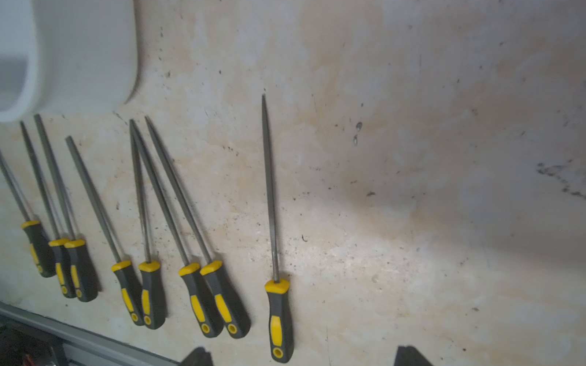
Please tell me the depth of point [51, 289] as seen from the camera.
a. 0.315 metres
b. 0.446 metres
a. 0.315 metres
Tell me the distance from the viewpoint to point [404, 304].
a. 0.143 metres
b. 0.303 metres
a. 0.143 metres
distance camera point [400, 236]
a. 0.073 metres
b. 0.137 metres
b. 0.137 metres
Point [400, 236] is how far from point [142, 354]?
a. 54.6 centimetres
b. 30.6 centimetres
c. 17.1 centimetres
b. 30.6 centimetres
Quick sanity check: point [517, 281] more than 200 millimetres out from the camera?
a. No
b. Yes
a. No
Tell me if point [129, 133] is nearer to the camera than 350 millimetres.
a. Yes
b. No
a. Yes
